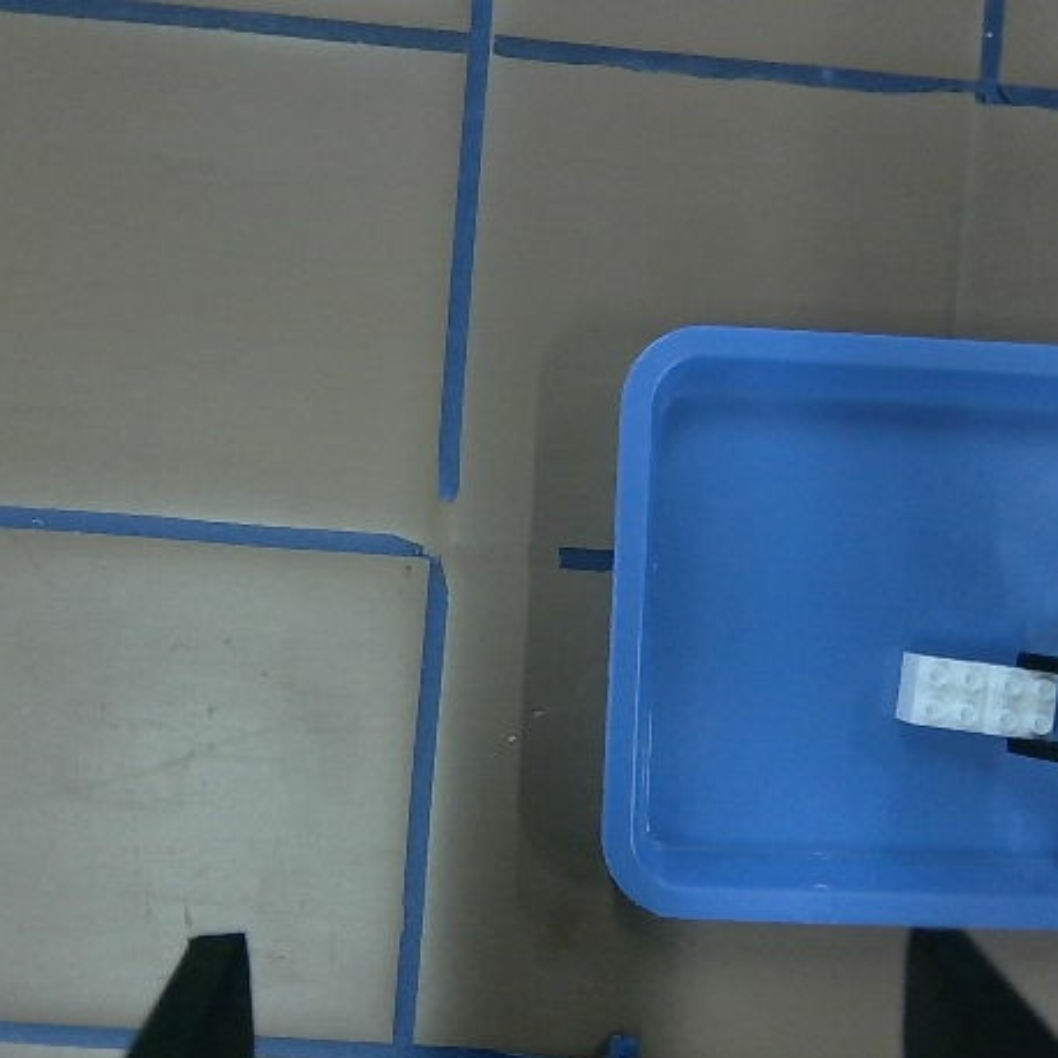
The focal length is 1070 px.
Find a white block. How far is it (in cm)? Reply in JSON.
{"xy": [985, 698], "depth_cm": 50.0}
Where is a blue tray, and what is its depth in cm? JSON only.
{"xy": [842, 502], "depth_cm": 51.8}
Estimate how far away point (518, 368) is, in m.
0.515
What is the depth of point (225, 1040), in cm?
13.1
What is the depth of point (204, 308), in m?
0.511
